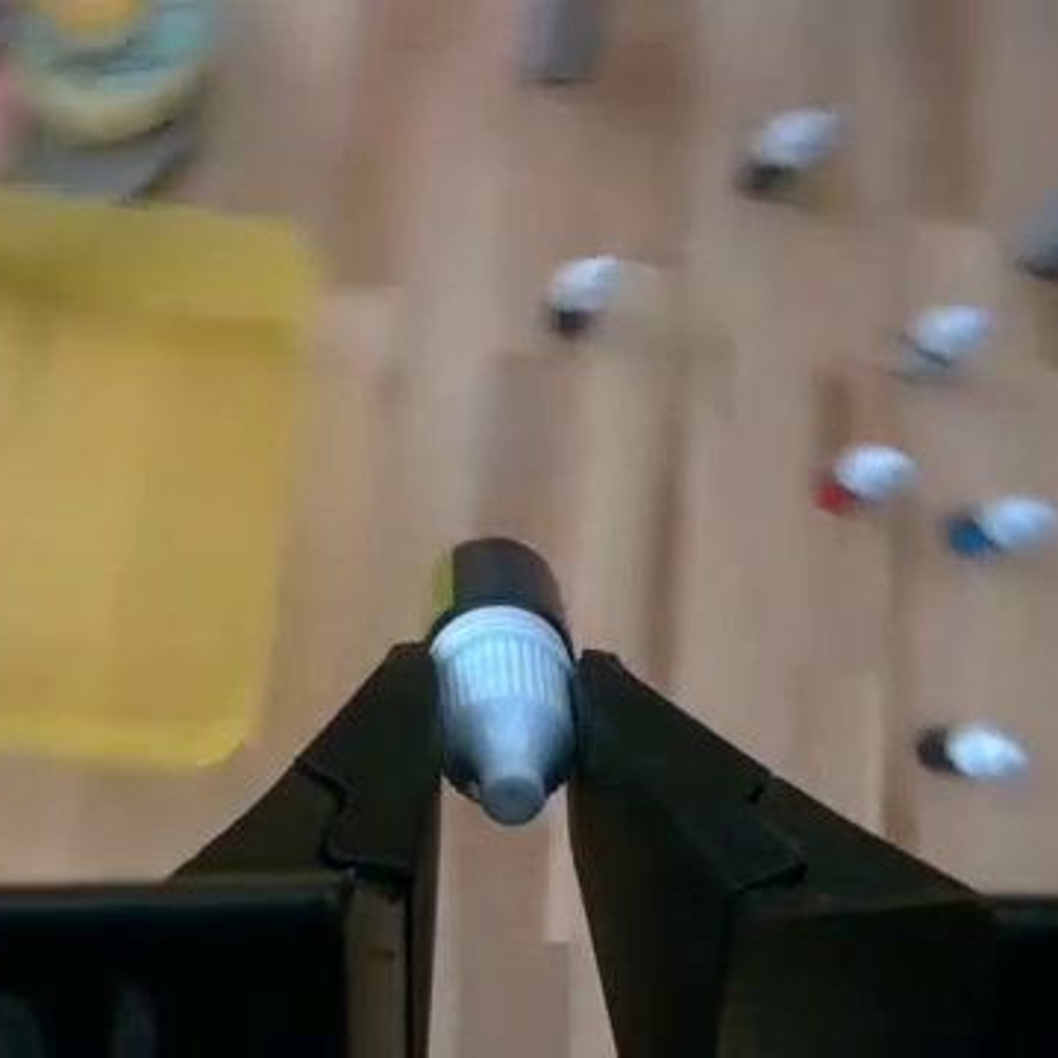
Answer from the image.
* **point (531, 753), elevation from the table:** 27.5 cm
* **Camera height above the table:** 37.0 cm
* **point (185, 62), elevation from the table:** 2.6 cm
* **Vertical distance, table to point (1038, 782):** 0.0 cm
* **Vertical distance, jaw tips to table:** 26.0 cm
